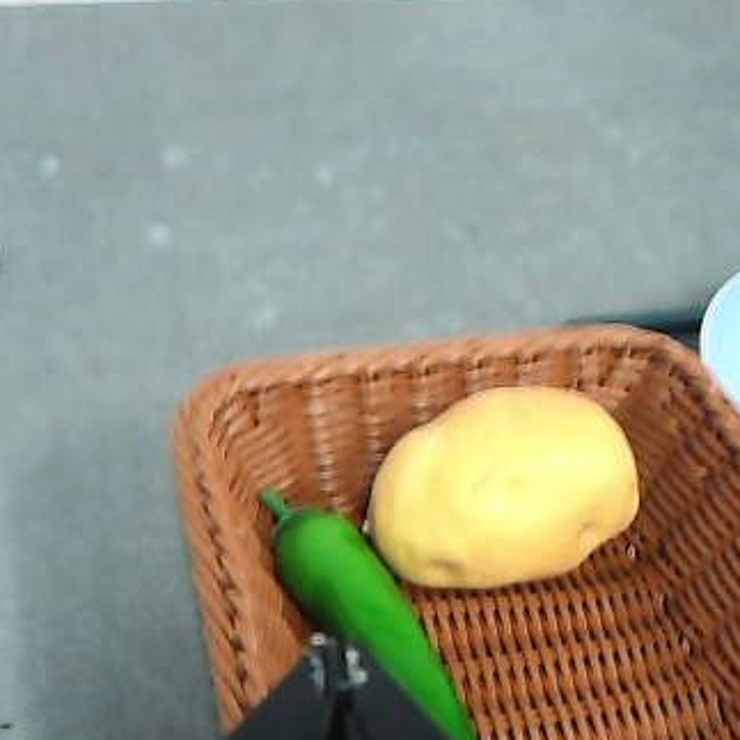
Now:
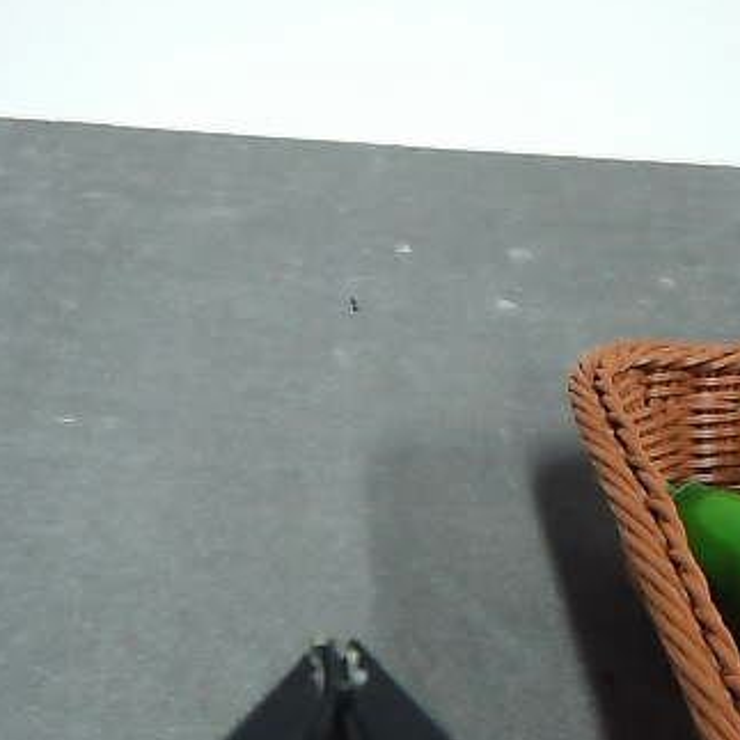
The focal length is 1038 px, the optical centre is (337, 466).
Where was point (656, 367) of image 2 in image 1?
[261, 389]
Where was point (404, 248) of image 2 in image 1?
[50, 165]
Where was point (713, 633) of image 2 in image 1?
hidden
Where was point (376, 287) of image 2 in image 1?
[21, 231]
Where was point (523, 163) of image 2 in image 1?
[182, 11]
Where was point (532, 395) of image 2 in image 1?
[182, 360]
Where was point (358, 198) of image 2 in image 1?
out of view
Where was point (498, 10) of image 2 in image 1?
out of view
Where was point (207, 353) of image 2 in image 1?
out of view
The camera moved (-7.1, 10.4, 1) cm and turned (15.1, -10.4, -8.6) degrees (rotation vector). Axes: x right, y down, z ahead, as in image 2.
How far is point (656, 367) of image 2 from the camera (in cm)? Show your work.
Match in image 1: (261, 389)
Lens distortion: small
Without the rotation = (261, 389) rotated by (-15.1, 10.4, 8.6) degrees = (442, 669)
Disparity in y = 669 − 367 = 302 px
Pixels from centre = 669 − 466 = 203 px
Depth = (focal length × move down − pixels from centre × move ahead) / disparity = (1038 × 10.4 − 203 × 1) / 302 = (10795.2 − 203) / 302 = 10592.2 / 302 = 35.1 cm
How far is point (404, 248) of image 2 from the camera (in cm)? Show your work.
Match in image 1: (50, 165)
Lens distortion: small
Without the rotation = (50, 165) rotated by (-15.1, 10.4, 8.6) degrees = (278, 428)
Disparity in y = 428 − 248 = 180 px
Pixels from centre = 428 − 466 = -38 px
Depth = (focal length × move down − pixels from centre × move ahead) / disparity = (1038 × 10.4 − (-38) × 1) / 180 = (10795.2 − (-38)) / 180 = 10833.2 / 180 = 60.2 cm
